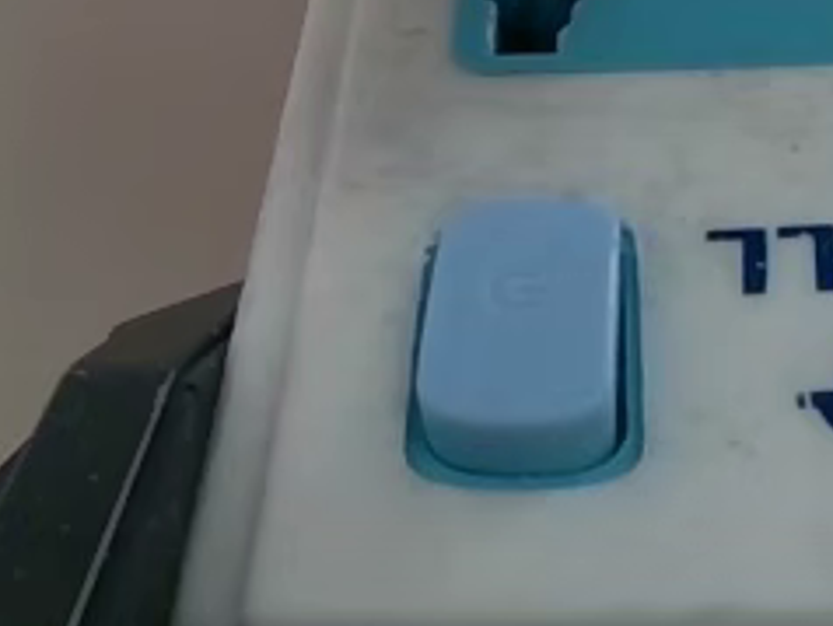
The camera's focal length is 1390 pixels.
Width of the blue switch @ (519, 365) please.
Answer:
Looks like 1.1 cm.
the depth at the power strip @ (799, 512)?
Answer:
Its depth is about 7.0 cm.
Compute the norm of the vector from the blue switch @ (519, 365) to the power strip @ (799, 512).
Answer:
I'd say 1.6 cm.
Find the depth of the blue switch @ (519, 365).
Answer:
The camera is 7.3 cm from the blue switch @ (519, 365).
